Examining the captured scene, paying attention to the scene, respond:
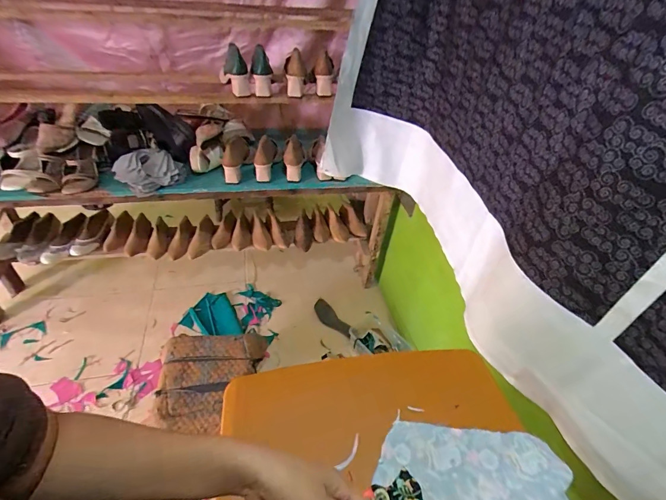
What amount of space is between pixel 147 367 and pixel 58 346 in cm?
36.7

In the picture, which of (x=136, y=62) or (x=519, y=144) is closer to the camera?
(x=519, y=144)

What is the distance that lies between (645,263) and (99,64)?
1.584m

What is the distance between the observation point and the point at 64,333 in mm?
1383

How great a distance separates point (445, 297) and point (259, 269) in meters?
0.900

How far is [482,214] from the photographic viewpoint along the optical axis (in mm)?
822

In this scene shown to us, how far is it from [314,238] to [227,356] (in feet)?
1.948

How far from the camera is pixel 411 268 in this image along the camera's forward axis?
4.721ft

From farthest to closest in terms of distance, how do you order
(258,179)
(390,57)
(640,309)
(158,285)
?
(158,285) → (258,179) → (390,57) → (640,309)

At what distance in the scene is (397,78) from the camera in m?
1.115

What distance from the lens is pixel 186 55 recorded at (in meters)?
1.263

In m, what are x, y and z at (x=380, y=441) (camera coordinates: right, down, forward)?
(0.072, 0.290, 0.540)

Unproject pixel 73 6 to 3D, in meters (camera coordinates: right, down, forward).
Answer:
(-0.721, -0.678, 0.991)

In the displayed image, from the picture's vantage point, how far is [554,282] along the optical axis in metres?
0.595

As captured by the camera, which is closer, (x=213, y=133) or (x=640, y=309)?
(x=640, y=309)

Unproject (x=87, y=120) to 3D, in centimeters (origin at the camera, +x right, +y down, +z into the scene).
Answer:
(-80.6, -42.6, 116.9)

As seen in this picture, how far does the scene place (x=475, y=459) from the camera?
53.7 cm

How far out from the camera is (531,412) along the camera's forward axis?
0.713 metres

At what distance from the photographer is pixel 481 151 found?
2.754 ft

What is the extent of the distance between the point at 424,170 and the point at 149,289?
1.206 meters

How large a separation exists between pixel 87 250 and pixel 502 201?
145.2cm

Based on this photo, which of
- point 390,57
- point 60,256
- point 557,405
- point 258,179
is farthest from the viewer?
point 60,256

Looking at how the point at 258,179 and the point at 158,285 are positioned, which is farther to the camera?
the point at 158,285
